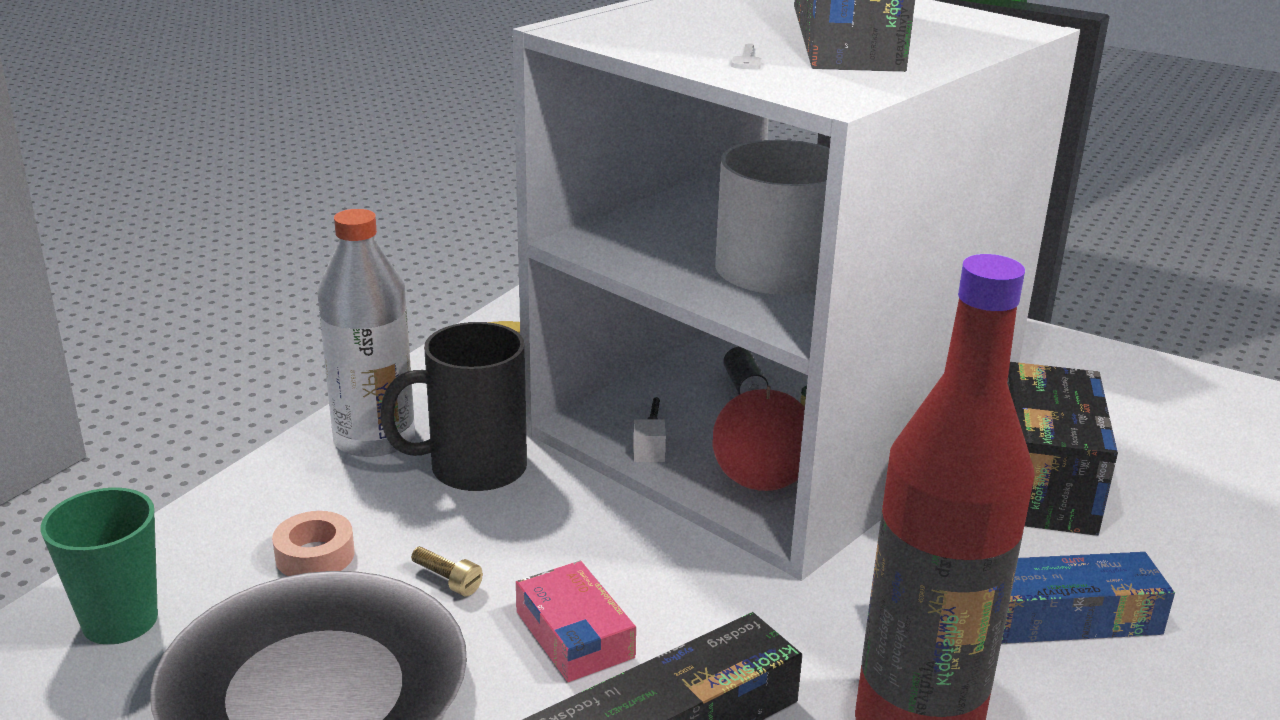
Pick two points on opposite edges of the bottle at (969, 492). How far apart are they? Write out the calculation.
True size ≈ 7.3 cm
Endpoints: (886, 481), (1028, 501)
Size in the image = sqrt((1028 - 886)^2 + (501 - 481)^2) = 143 px
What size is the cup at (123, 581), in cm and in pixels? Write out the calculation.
True size ≈ 9.7 cm
Endpoints: (86, 492), (145, 632)
Size in the image = sqrt((145 - 86)^2 + (632 - 492)^2) = 152 px
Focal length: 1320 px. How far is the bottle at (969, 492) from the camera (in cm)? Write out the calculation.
Distance = focal length * true size / size in the image = 1320 * 7.3 / 143 = 67.4 cm
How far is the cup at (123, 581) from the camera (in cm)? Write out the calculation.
Distance = focal length * true size / size in the image = 1320 * 9.7 / 152 = 84.2 cm
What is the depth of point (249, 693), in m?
0.797
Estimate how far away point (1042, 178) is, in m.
0.984
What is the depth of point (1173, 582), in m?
0.918
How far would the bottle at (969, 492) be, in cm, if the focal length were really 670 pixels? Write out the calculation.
Distance = focal length * true size / size in the image = 670 * 7.3 / 143 = 34.2 cm
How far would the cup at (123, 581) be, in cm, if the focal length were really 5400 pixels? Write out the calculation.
Distance = focal length * true size / size in the image = 5400 * 9.7 / 152 = 344.6 cm
